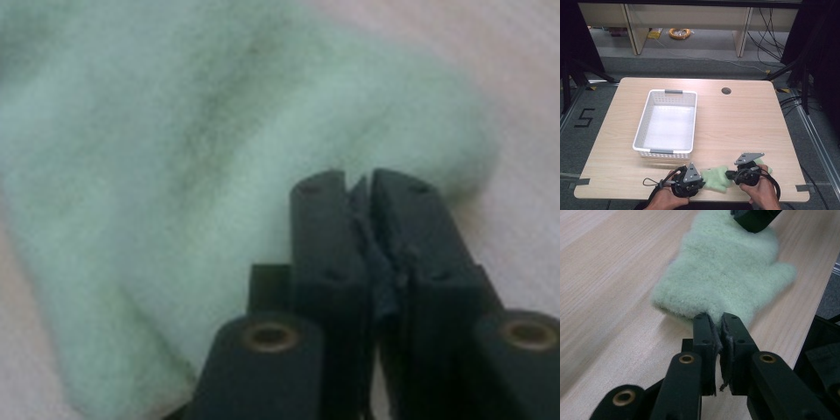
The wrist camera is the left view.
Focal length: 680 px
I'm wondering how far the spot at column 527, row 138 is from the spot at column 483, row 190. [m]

0.014 m

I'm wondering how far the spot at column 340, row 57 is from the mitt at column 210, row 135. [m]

0.031 m

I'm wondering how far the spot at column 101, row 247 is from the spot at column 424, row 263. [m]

0.068 m

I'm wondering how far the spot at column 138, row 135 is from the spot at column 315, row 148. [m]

0.038 m

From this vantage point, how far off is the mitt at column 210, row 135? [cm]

13.3 cm

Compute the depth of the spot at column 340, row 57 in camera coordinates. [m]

0.120 m

